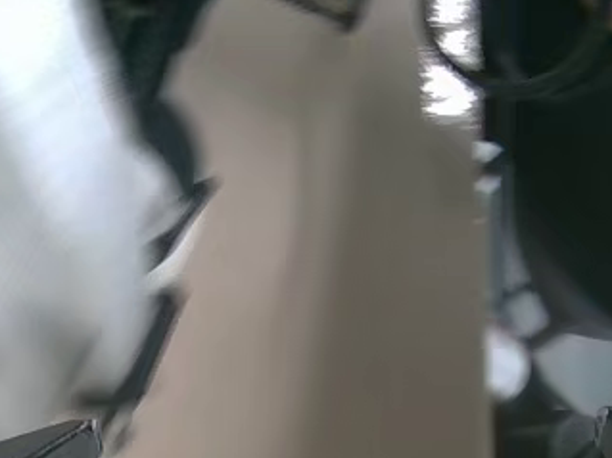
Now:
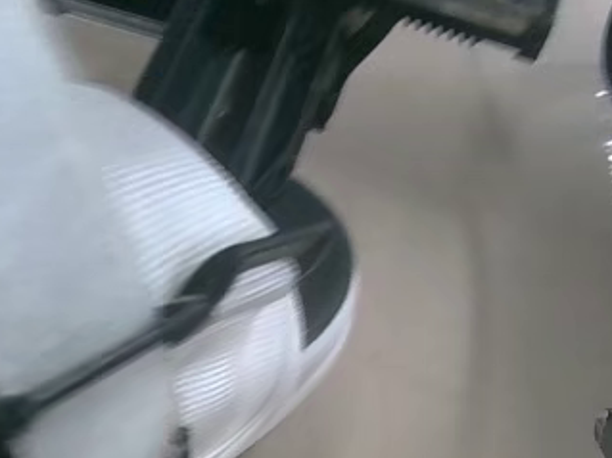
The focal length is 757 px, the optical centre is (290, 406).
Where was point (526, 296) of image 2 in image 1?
[339, 191]
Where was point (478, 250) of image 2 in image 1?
[305, 148]
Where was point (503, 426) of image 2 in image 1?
[310, 303]
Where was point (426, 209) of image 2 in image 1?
[265, 108]
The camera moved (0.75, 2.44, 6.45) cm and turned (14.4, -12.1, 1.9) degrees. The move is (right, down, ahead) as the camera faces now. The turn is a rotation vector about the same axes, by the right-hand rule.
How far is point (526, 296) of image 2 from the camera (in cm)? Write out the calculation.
In image 1: (339, 191)
Lens distortion: small
Corrected for the turn = (339, 191) rotated by (-14.4, 12.1, -1.9) degrees = (496, 379)
Disparity in y = 379 − 296 = 83 px
Pixels from centre = 379 − 406 = -27 px
Depth = (focal length × move down − pixels from centre × move ahead) ÷ disparity = (757 × 2.44 − (-27) × 6.45) ÷ 83 = (1847.08 − (-174.15)) ÷ 83 = 2021.23 ÷ 83 = 24.4 cm
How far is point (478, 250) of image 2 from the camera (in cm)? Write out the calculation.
In image 1: (305, 148)
Lens distortion: small
Corrected for the turn = (305, 148) rotated by (-14.4, 12.1, -1.9) degrees = (458, 341)
Disparity in y = 341 − 250 = 91 px
Pixels from centre = 341 − 406 = -65 px
Depth = (focal length × move down − pixels from centre × move ahead) ÷ disparity = (757 × 2.44 − (-65) × 6.45) ÷ 91 = (1847.08 − (-419.25)) ÷ 91 = 2266.33 ÷ 91 = 24.9 cm
